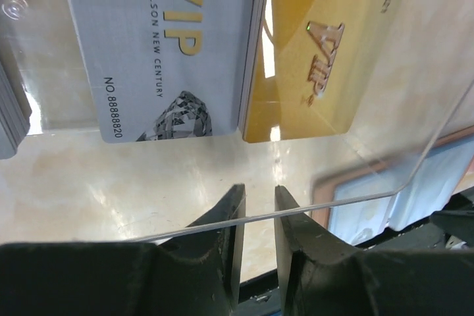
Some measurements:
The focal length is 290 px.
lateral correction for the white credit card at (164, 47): left
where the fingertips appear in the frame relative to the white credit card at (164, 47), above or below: below
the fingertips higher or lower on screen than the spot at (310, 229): higher
